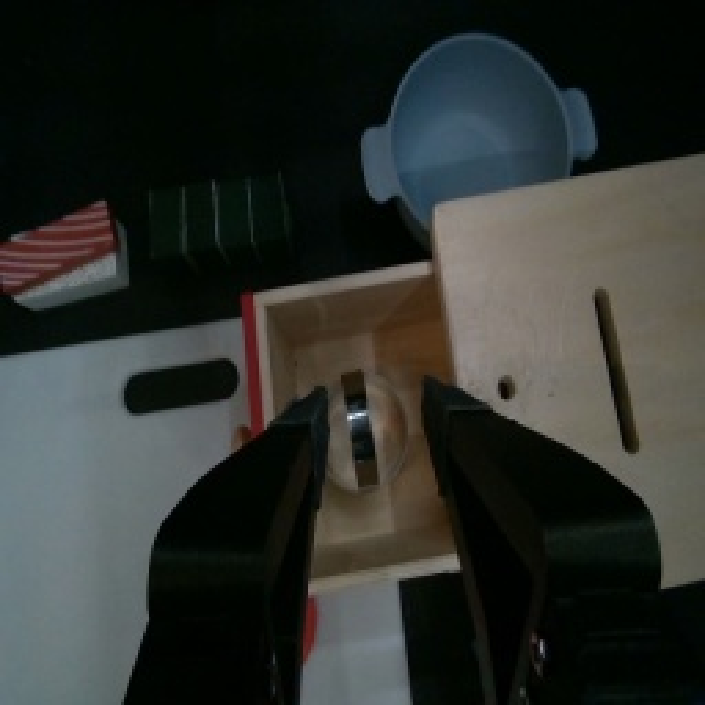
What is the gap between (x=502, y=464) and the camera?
87mm

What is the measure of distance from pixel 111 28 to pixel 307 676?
416 mm

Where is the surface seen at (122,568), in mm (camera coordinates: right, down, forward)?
(-156, 110, 290)

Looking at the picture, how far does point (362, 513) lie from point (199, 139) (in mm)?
256

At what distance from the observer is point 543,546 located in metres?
0.070

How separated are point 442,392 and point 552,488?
0.049 meters

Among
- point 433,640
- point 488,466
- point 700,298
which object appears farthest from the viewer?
point 433,640

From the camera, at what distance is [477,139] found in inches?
13.05

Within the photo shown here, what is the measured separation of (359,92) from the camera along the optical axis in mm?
359

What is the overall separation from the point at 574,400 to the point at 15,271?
0.357 meters

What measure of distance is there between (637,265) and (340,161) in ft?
0.717

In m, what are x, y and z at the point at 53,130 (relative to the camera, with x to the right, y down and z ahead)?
(-0.243, -0.135, 0.347)

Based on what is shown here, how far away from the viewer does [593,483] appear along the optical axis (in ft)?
0.258

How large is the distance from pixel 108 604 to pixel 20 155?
27.2 centimetres

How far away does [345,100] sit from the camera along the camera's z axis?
35.7cm

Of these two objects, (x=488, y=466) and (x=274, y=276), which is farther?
(x=274, y=276)

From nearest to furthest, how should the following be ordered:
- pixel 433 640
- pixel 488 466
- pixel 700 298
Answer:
1. pixel 488 466
2. pixel 700 298
3. pixel 433 640

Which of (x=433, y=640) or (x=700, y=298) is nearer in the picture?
(x=700, y=298)

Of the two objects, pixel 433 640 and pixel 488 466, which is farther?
pixel 433 640

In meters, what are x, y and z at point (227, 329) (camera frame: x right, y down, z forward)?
(-0.092, -0.013, 0.316)

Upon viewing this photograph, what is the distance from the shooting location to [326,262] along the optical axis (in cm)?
32.5

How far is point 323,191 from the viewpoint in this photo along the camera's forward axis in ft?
1.112

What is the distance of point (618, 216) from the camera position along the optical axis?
21.2cm
